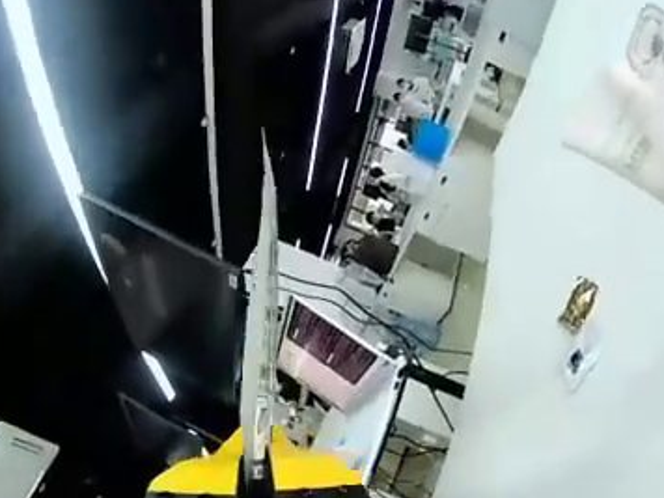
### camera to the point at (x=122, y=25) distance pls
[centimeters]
186.5 cm.

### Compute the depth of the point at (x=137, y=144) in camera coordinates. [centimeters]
247.1 cm from the camera.

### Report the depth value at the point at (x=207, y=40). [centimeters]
Roughly 256.0 cm from the viewpoint.

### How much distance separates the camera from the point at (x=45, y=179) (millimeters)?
Approximately 1823 mm.

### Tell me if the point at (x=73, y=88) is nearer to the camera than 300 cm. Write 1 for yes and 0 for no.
1

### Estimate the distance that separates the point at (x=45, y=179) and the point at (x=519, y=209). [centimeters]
Around 232.6 cm.

